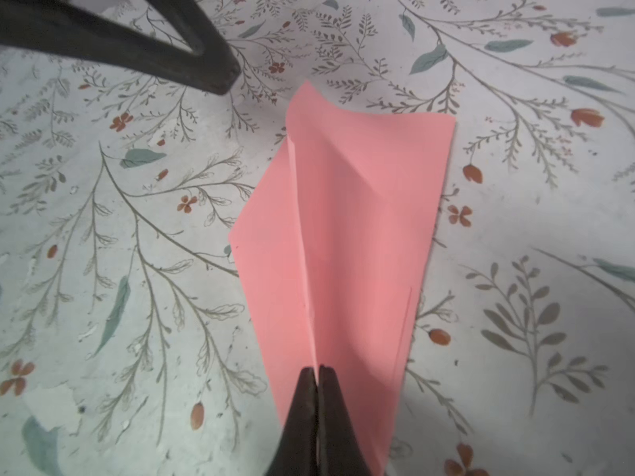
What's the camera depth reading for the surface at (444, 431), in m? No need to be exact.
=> About 0.09 m from the camera.
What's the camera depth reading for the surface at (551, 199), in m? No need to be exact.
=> About 0.12 m from the camera.
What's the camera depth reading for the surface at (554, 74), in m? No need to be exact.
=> About 0.16 m from the camera.
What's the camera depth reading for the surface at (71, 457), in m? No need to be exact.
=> About 0.10 m from the camera.
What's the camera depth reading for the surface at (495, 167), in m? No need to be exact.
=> About 0.14 m from the camera.
